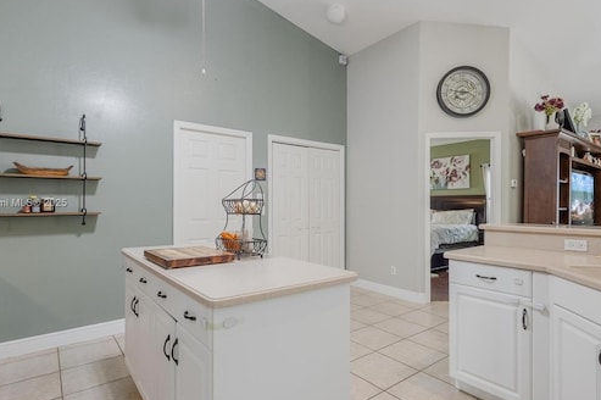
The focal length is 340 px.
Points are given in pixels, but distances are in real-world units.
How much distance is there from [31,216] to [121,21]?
1897 mm

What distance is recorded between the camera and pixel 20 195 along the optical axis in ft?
8.76

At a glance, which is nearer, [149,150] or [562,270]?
[562,270]

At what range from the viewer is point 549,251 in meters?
2.19

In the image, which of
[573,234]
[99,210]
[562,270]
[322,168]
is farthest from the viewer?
[322,168]

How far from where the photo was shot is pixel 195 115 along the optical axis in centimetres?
355

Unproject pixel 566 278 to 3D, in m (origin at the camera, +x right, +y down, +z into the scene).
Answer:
(1.26, 0.37, 1.58)

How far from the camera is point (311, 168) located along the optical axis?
460 centimetres

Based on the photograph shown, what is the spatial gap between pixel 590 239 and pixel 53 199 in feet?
12.9

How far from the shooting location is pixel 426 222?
398cm

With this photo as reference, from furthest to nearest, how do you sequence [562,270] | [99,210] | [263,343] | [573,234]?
[99,210]
[573,234]
[562,270]
[263,343]

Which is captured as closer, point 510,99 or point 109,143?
point 109,143

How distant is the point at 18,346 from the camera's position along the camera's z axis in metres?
2.65

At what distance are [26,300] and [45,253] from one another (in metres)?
0.39

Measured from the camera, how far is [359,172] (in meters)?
4.78

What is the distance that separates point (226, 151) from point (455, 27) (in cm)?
303

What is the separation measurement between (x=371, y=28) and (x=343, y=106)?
1086mm

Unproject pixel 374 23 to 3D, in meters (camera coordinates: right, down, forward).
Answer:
(0.91, -2.16, 4.14)

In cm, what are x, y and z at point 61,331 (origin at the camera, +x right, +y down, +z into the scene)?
(-201, 110, 282)

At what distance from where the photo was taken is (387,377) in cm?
231

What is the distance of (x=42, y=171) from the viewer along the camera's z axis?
8.66 feet

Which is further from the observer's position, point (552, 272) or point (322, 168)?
point (322, 168)

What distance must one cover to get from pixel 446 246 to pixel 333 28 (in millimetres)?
3907
